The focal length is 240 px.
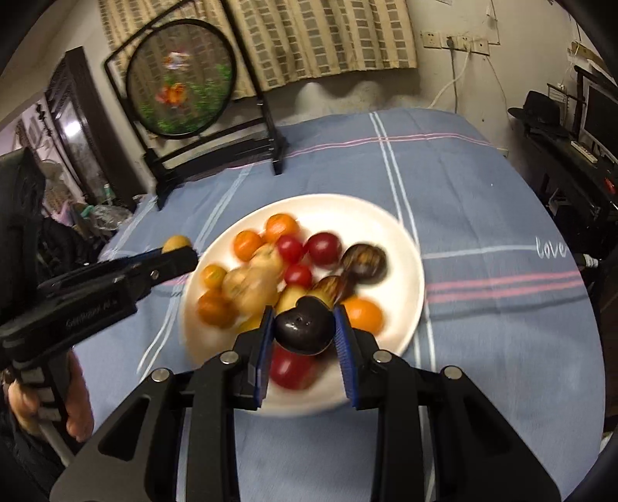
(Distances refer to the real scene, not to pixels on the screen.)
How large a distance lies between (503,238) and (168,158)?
27.30 inches

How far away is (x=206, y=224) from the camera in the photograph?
0.392m

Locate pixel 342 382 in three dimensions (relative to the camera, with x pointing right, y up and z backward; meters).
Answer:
(0.028, -0.102, -0.164)

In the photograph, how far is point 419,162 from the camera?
13.10 inches

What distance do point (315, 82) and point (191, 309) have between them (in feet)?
3.427

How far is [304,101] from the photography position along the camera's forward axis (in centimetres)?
94.1

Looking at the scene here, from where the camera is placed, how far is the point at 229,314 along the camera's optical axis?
23.1cm

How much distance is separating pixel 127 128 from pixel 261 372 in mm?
1772

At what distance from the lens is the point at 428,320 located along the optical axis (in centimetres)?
18.8

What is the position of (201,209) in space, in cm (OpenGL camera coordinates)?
(-20.6, 8.5, -43.2)

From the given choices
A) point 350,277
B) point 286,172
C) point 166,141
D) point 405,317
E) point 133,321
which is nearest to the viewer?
point 405,317

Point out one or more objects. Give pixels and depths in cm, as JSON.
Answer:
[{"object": "dark purple fruit", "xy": [304, 324], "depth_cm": 11.1}]

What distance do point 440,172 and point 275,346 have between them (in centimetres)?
32.7

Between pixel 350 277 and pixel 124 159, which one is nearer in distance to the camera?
pixel 350 277

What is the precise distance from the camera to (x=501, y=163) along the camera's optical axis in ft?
0.951

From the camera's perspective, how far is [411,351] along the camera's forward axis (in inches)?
6.96

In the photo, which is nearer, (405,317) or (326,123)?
(405,317)

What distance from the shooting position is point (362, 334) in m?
0.095
